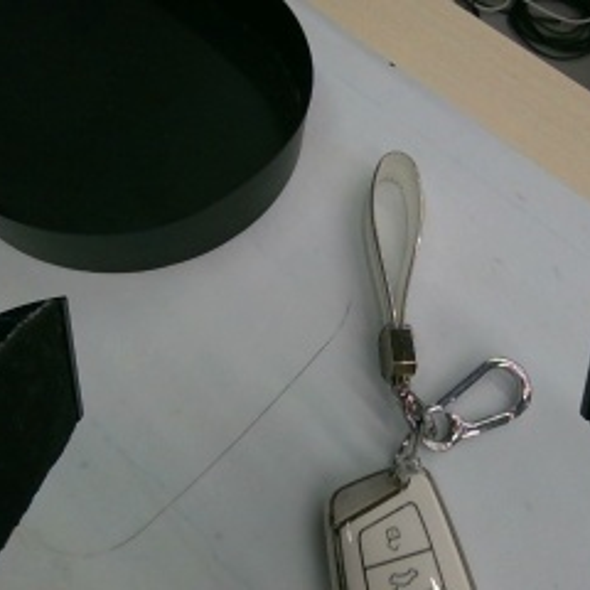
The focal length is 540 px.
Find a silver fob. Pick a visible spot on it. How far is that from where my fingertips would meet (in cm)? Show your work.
Where the fingertips would meet: at (314, 325), depth ≈ 11.2 cm
Silver fob: at (394, 549), depth ≈ 15.4 cm
Ahead = object depth - fingertip depth = 15.4 - 11.2 = 4.2 cm
Right of the fingertips ≈ 2.7 cm
Down from the fingertips ≈ 6.7 cm
Straight-line distance = √(ahead² + right² + down²) = √(4.2² + 2.7² + 6.7²) = 8.4 cm
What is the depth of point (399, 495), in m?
0.161
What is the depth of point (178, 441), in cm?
17.9
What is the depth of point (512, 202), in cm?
22.6
